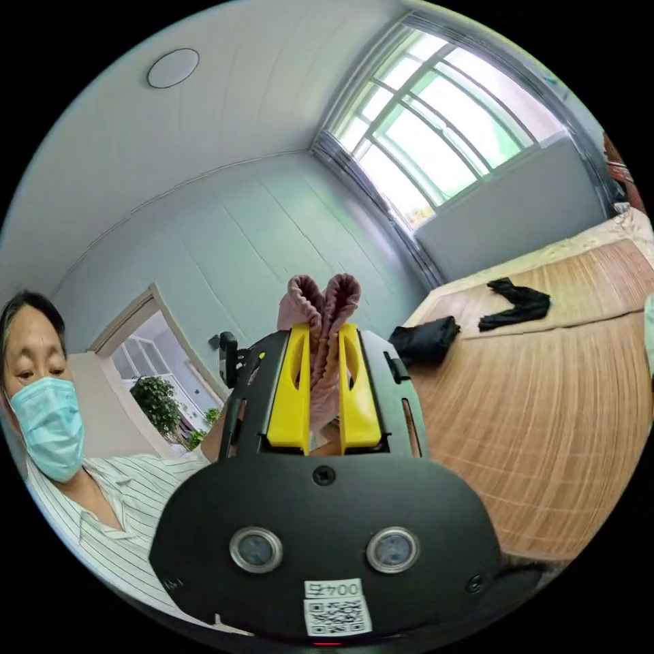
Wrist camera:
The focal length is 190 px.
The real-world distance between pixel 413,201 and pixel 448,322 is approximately 2.089 meters.
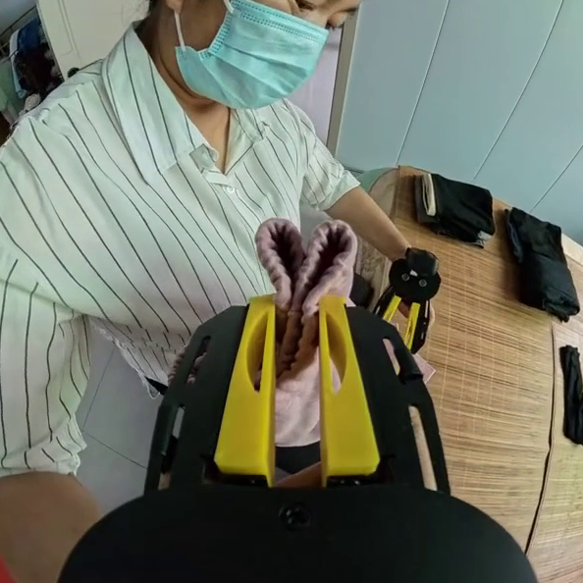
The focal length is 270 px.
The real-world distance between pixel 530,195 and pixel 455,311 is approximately 1.527 meters.
